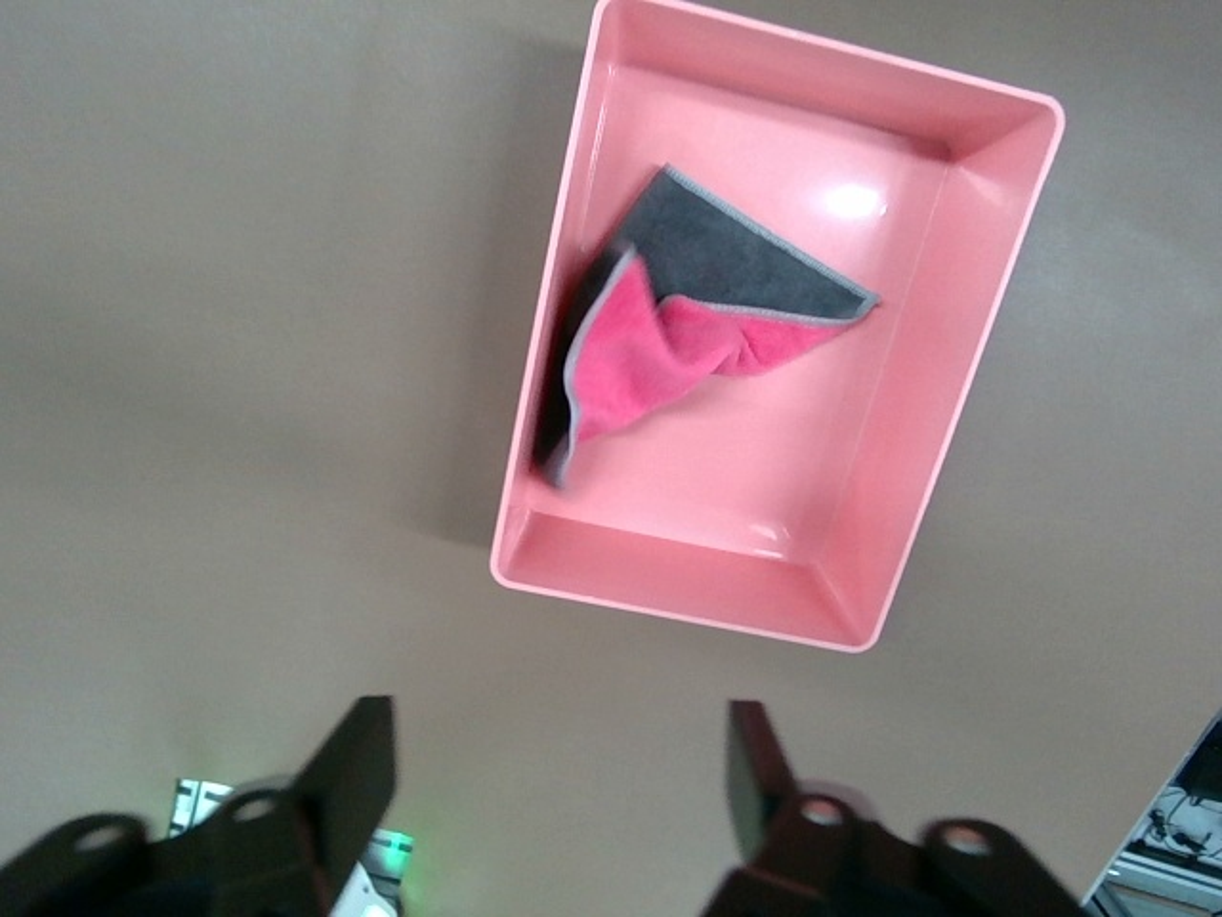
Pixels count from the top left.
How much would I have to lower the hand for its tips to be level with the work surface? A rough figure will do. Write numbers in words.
thirty-five centimetres

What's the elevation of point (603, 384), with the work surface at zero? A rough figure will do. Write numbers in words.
three centimetres

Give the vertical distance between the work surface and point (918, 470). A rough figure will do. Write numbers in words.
eight centimetres

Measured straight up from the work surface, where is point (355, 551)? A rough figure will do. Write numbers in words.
zero centimetres

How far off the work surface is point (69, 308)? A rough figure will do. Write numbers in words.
zero centimetres

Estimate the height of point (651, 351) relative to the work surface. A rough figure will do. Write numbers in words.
three centimetres

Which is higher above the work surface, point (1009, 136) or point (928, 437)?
point (928, 437)

